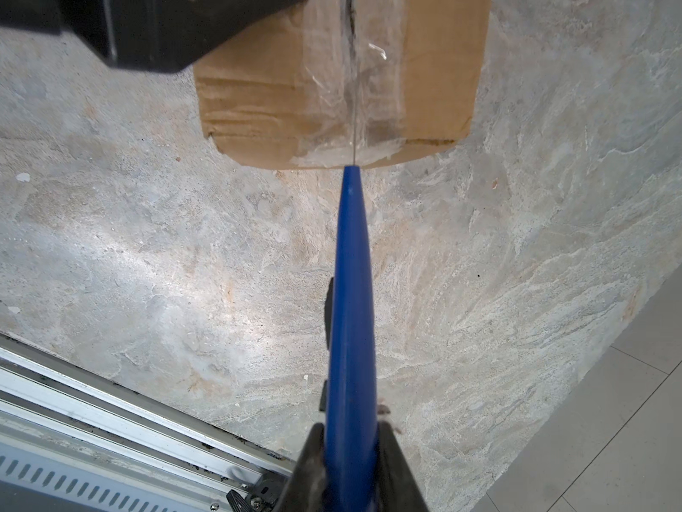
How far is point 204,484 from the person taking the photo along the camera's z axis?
13.07 inches

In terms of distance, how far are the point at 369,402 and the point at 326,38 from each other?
0.131 metres

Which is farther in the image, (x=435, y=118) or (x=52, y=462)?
(x=52, y=462)

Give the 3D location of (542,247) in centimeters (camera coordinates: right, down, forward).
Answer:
(26.0, -0.8, 36.8)

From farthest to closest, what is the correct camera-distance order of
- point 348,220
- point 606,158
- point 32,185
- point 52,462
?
point 606,158 > point 52,462 > point 32,185 > point 348,220

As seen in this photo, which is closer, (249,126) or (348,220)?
(348,220)

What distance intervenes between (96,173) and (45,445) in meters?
0.262

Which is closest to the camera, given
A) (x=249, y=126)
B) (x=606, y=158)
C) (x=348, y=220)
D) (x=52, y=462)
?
(x=348, y=220)

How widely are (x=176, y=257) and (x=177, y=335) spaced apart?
0.076 meters

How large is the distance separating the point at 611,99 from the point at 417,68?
361mm

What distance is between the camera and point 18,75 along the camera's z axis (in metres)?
0.230

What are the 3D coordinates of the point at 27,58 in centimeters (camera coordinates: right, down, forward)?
(-23.3, -13.8, 22.9)

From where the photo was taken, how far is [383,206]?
1.021 feet

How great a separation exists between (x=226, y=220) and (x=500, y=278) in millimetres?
330

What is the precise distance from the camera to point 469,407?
0.401 metres

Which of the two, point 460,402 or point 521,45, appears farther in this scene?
point 460,402

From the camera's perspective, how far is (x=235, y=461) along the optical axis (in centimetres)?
33.7

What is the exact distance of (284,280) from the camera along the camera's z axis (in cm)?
30.4

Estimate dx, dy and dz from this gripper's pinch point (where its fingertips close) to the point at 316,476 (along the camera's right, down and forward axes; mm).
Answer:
(-6, -10, -28)

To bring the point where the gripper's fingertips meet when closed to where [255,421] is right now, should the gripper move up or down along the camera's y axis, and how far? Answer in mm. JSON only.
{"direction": "down", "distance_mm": 128}

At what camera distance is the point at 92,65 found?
0.780 ft

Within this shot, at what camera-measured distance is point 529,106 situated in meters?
0.323

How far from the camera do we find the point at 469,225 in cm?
33.8

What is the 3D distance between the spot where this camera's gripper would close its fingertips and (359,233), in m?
0.064

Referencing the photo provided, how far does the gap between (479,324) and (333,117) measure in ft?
1.104

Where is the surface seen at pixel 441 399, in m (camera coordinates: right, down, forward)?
(0.140, 0.188, 0.386)

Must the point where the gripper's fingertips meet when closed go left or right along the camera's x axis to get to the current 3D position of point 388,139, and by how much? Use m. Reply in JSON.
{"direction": "right", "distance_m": 0.022}
